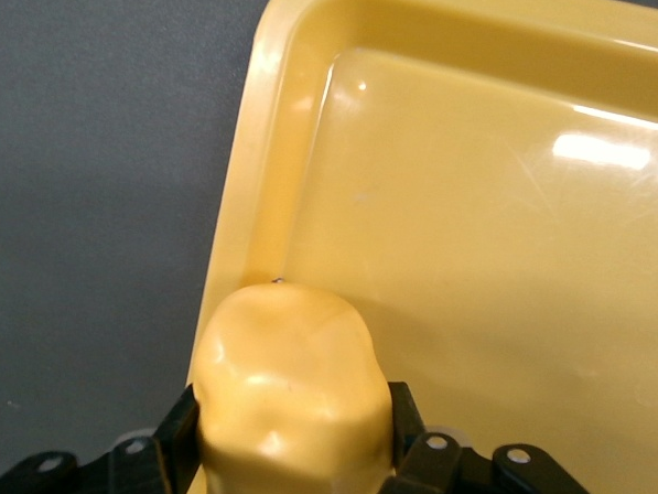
Q: farther from camera: the yellow-tan potato at 292,398 than the spot at 460,226?
A: no
Q: What depth would a depth sensor at the camera report for the spot at 468,468 in meters?
A: 0.11 m
Q: Let me know the depth of the spot at 214,281. [meters]
A: 0.17 m
Q: Say the depth of the spot at 140,81. [meters]
A: 0.19 m
